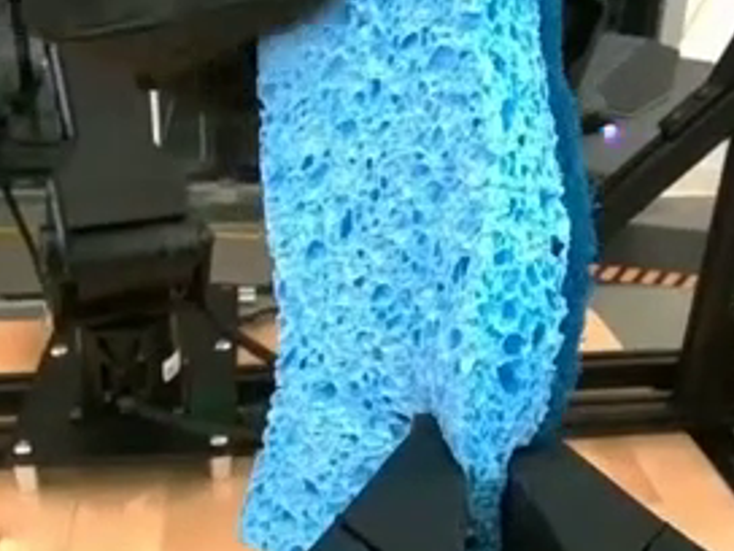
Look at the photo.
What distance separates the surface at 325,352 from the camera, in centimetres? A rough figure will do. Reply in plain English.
It's about 13 centimeters away.
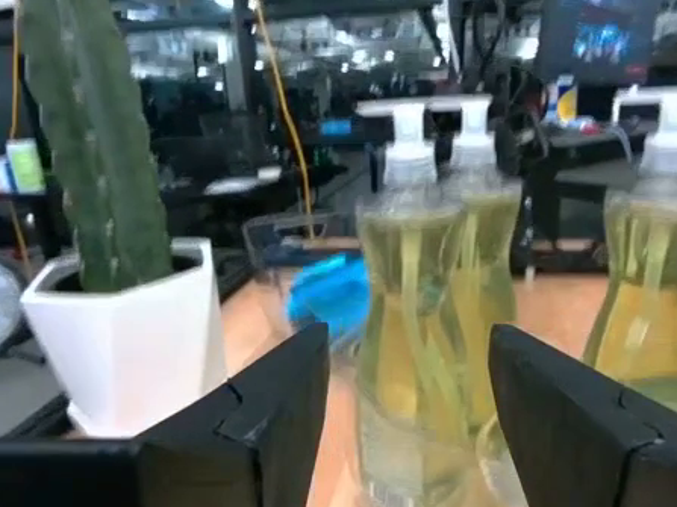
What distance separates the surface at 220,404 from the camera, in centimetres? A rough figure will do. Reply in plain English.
It's about 7 centimeters away.
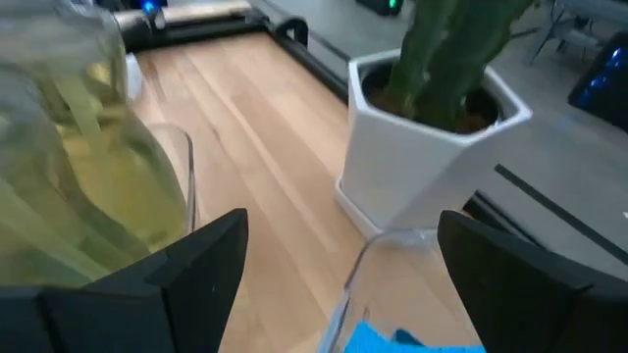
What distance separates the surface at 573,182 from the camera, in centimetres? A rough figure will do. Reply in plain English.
It's about 164 centimeters away.
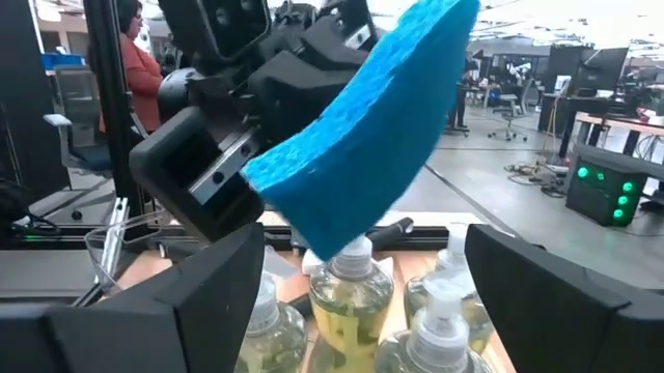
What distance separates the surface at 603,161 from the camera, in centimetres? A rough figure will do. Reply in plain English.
It's about 274 centimeters away.
